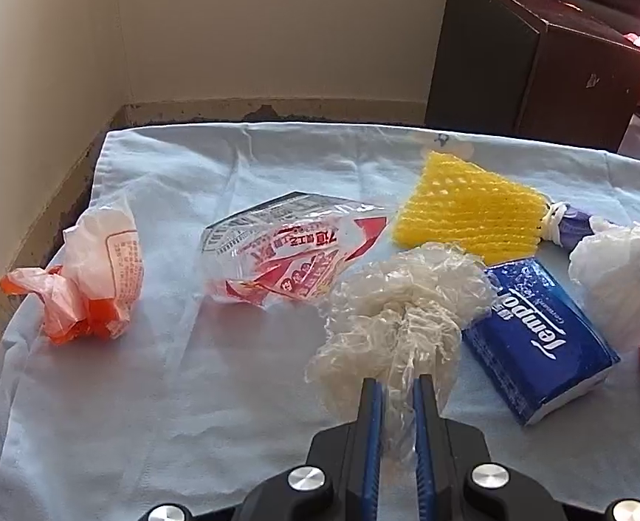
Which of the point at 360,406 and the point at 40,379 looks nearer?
the point at 360,406

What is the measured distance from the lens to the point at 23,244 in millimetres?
844

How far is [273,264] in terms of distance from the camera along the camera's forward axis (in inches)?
8.52

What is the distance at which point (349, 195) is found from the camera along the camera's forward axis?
289mm

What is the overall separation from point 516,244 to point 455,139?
0.117 meters

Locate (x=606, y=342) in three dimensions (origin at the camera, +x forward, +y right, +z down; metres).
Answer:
(0.175, 0.129, 0.037)

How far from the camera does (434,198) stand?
0.826ft

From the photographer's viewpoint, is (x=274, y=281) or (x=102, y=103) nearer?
(x=274, y=281)

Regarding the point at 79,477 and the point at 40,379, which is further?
the point at 40,379

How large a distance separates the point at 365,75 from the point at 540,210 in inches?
45.53

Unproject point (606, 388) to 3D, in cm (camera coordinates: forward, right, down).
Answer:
(18.5, 13.9, 6.3)

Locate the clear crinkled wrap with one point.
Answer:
(403, 323)

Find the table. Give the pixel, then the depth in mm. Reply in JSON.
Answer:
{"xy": [167, 426], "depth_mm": 175}

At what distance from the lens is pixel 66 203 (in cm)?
102.0

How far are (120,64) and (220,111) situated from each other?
361 mm

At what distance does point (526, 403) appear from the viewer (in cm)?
16.4

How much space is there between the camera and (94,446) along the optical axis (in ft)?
0.543

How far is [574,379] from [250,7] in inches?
48.79

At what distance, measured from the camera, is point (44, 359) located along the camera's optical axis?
0.606ft

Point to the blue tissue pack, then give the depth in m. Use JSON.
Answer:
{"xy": [538, 345], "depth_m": 0.173}
